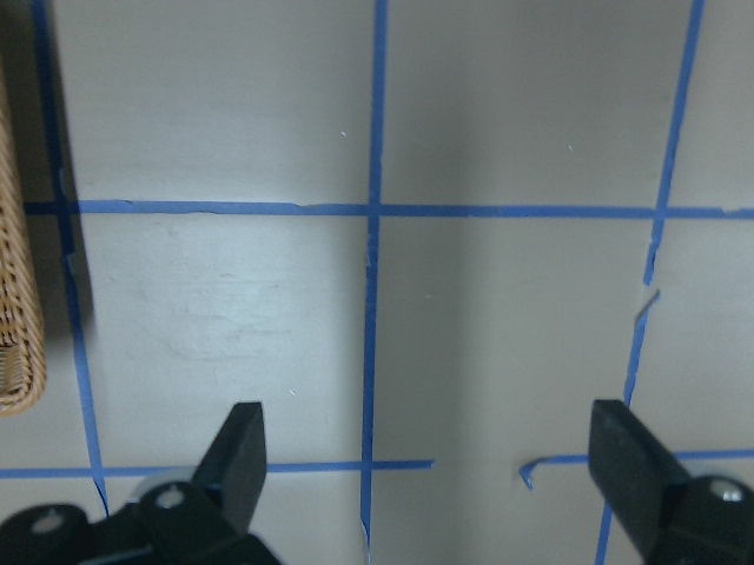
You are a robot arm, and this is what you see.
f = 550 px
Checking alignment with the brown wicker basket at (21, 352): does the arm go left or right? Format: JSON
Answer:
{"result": "left"}
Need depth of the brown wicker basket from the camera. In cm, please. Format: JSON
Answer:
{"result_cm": 38.6}
